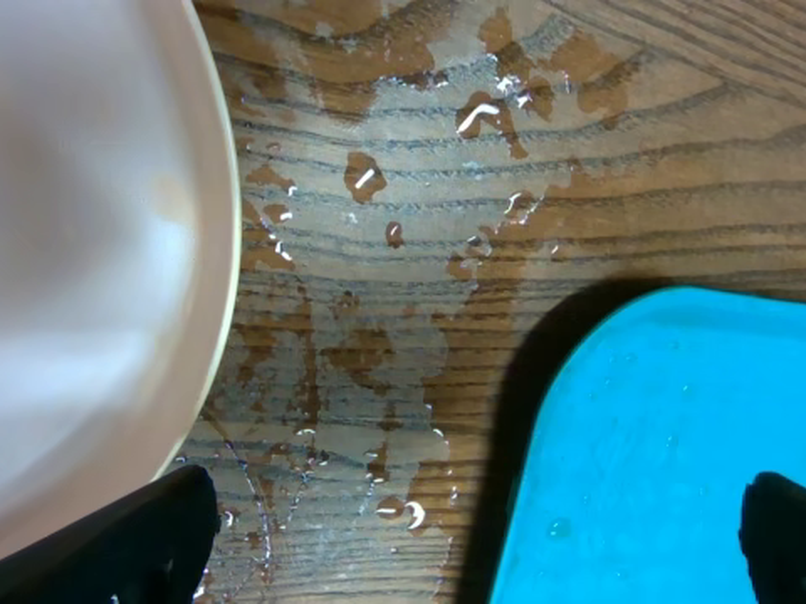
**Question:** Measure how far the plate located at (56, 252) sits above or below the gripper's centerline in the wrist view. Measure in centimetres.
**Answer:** 3.0 cm up

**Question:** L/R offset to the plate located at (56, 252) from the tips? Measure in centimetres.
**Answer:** 9.2 cm left

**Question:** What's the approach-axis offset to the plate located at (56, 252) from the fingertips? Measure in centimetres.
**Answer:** 4.0 cm

